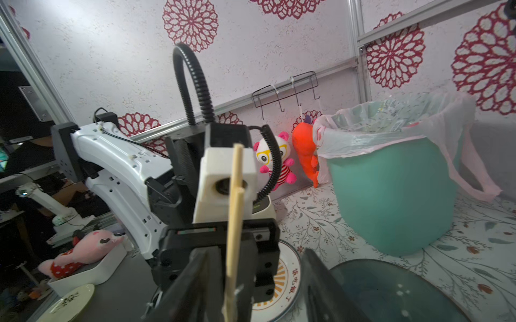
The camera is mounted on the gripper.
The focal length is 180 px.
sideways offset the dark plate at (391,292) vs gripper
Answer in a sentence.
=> The off-center distance of the dark plate at (391,292) from the gripper centerline is 231 mm to the right.
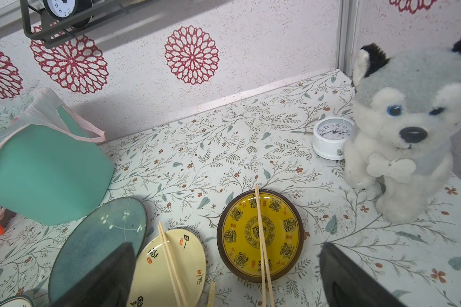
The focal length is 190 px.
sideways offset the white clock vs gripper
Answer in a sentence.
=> The off-center distance of the white clock from the gripper centerline is 216 mm to the right.
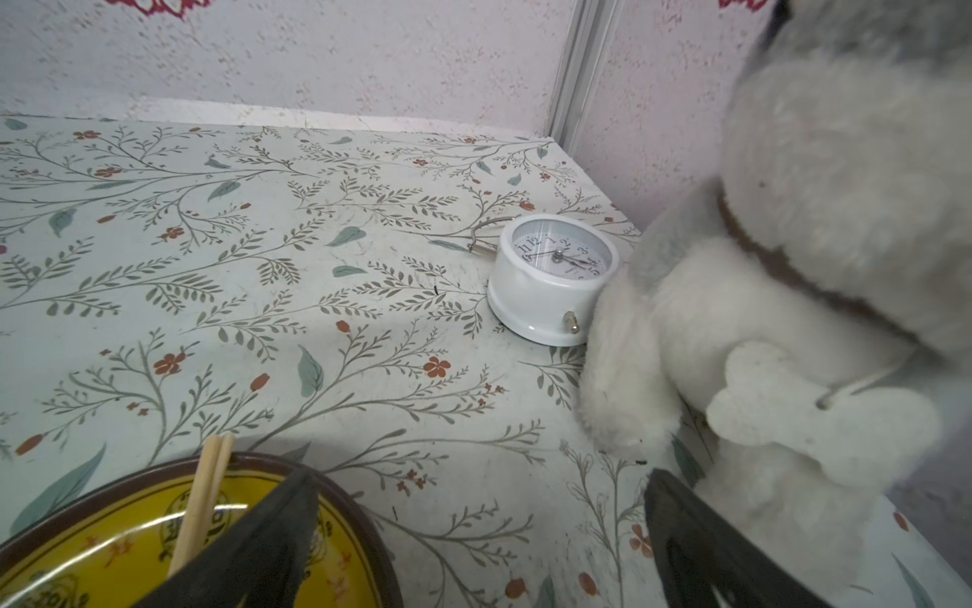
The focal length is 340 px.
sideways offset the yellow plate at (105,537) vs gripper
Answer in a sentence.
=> The off-center distance of the yellow plate at (105,537) from the gripper centerline is 136 mm to the left.
